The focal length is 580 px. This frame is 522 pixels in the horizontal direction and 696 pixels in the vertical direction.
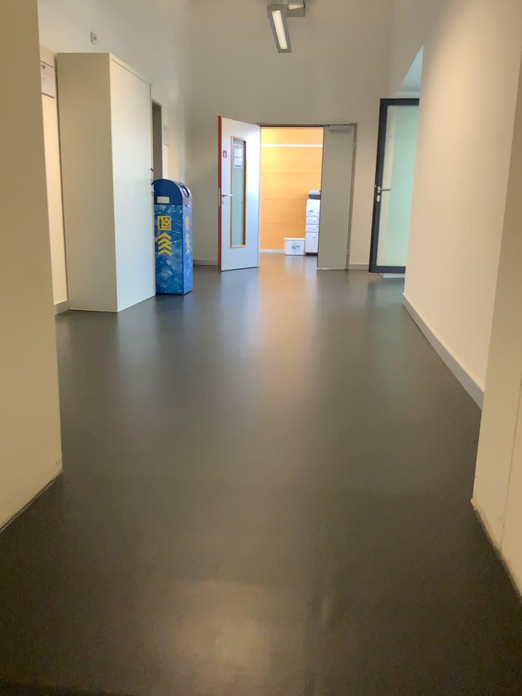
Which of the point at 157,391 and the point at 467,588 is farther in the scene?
the point at 157,391

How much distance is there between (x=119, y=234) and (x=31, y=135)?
3206 millimetres

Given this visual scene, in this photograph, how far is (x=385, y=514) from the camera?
1592mm

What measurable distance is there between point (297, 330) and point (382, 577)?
2.69m

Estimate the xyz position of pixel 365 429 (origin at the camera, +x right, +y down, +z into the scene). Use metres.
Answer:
(0.40, 0.31, 2.22)

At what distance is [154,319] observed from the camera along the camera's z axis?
434 centimetres

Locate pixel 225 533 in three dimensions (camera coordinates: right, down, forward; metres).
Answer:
(-0.09, 0.47, 1.48)

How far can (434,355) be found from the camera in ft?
11.0

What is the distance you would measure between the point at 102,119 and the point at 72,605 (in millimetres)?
3909

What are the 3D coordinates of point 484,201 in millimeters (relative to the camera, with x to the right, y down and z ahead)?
(993, -651, 2589)

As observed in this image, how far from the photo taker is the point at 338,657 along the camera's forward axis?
42.3 inches

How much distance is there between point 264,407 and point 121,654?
56.4 inches

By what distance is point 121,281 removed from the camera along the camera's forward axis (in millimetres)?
4730

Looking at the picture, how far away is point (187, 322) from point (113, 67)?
203 cm

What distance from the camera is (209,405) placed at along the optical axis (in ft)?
8.09

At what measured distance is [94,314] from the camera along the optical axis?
15.0 feet

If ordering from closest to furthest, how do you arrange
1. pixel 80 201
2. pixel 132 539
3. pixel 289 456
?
pixel 132 539
pixel 289 456
pixel 80 201

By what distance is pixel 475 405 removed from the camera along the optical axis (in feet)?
8.21

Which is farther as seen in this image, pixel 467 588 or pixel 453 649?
pixel 467 588

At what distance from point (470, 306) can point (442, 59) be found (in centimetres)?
191

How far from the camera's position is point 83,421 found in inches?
87.8

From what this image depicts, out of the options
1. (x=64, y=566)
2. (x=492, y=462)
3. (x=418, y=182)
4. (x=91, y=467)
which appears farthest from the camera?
(x=418, y=182)

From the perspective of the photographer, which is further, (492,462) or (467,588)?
(492,462)
